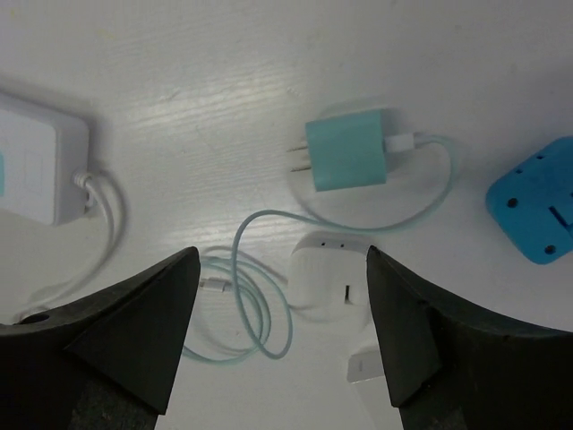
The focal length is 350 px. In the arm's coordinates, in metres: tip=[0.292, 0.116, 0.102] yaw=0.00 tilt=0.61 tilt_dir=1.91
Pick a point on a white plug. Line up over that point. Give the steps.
White plug: at (327, 293)
Spot straight below the gripper: (318, 200)
Error right in the image ≈ 0.010 m
Error up in the image ≈ -0.060 m
Image right, in the arm's axes = (cos(yaw), sin(yaw)) = (cos(0.00), sin(0.00)) = (1.000, 0.000)
Image up, in the arm's axes = (-sin(yaw), cos(yaw)) = (0.000, 1.000)
Move = error right * image right + error up * image up = 0.010 * (1.000, 0.000) + (-0.060) * (0.000, 1.000) = (0.010, -0.060) m
New position = tip + move = (0.292, 0.116) + (0.010, -0.060) = (0.302, 0.056) m
Distance to move = sqrt(0.010^2 + (-0.060)^2) = 0.061 m
Already lined up (within 0.02 m)? 0.061 >= 0.02, so no
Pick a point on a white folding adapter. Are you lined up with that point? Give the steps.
White folding adapter: at (45, 142)
Spot straight below the gripper: (318, 200)
Error right in the image ≈ -0.178 m
Error up in the image ≈ 0.039 m
Image right, in the arm's axes = (cos(yaw), sin(yaw)) = (cos(0.00), sin(0.00)) = (1.000, 0.000)
Image up, in the arm's axes = (-sin(yaw), cos(yaw)) = (0.000, 1.000)
Move = error right * image right + error up * image up = -0.178 * (1.000, 0.000) + 0.039 * (0.000, 1.000) = (-0.178, 0.039) m
New position = tip + move = (0.292, 0.116) + (-0.178, 0.039) = (0.114, 0.155) m
Distance to move = sqrt((-0.178)^2 + 0.039^2) = 0.182 m
Lined up (within 0.02 m)? 0.182 >= 0.02, so no
